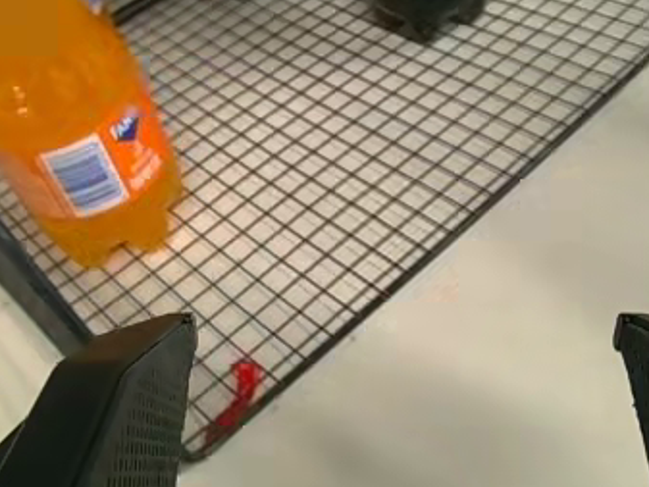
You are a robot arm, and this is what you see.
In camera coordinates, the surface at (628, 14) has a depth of 36 centimetres.
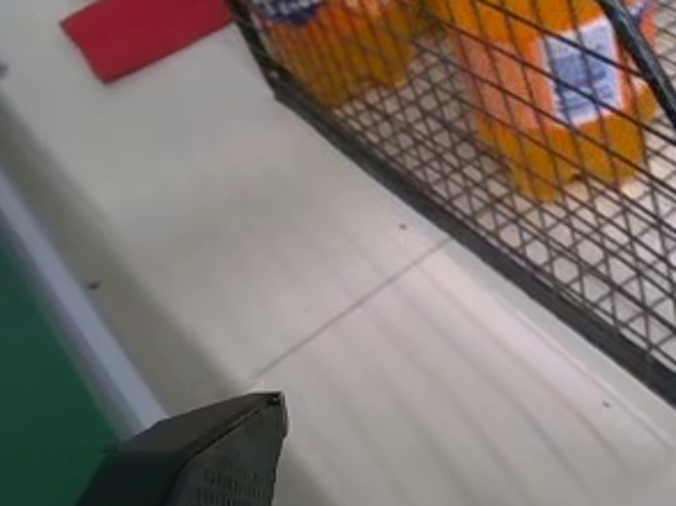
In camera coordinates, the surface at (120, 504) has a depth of 7 centimetres.
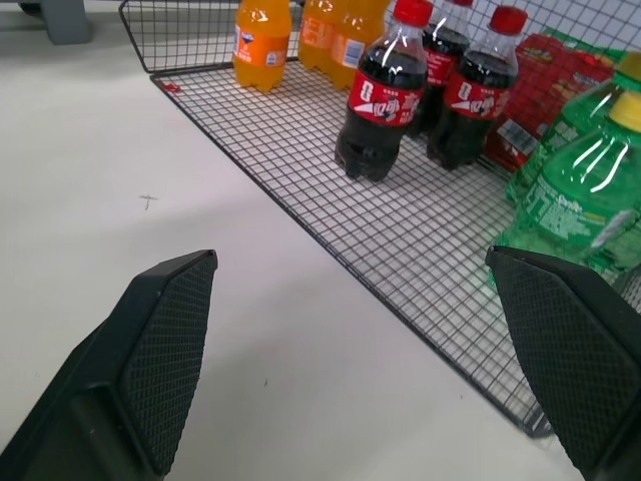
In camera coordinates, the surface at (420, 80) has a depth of 34 centimetres.
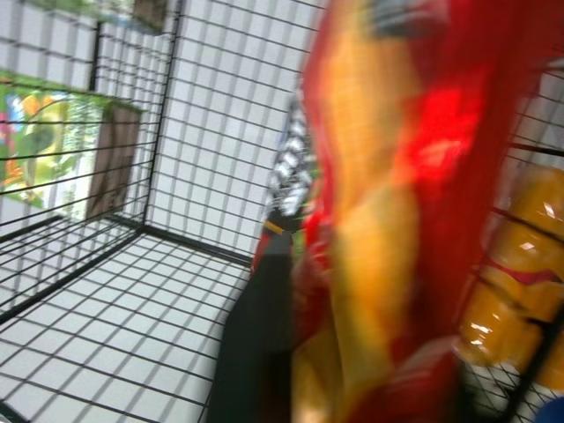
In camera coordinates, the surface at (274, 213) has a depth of 13 centimetres.
